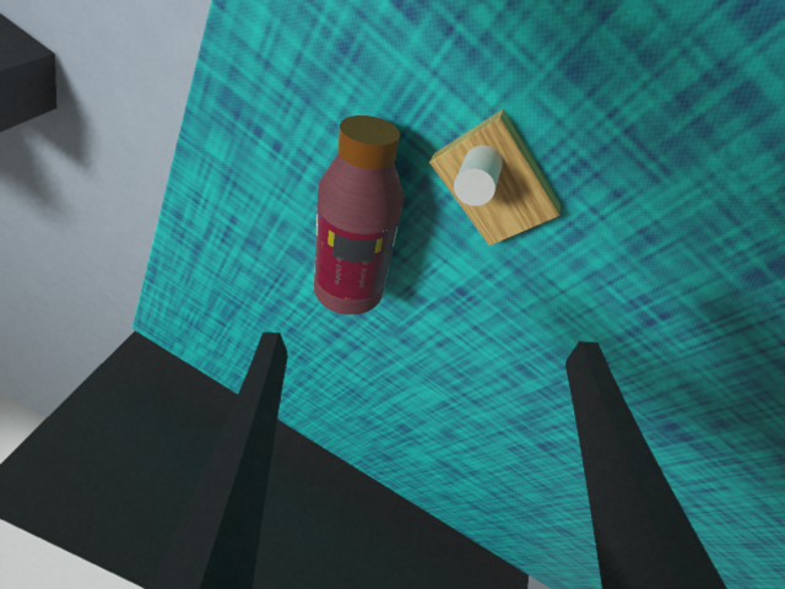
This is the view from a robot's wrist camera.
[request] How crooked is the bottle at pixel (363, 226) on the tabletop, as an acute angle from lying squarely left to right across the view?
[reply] 80°.
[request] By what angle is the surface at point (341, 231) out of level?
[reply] 3°.
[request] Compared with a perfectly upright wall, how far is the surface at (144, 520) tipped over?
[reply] 0°.
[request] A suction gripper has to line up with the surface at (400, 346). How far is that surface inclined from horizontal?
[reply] 0°.
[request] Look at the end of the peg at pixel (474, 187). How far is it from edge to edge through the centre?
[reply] 19 mm.
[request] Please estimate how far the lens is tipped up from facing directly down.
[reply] 47°.
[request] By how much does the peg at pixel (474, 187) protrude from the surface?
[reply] 25 mm.
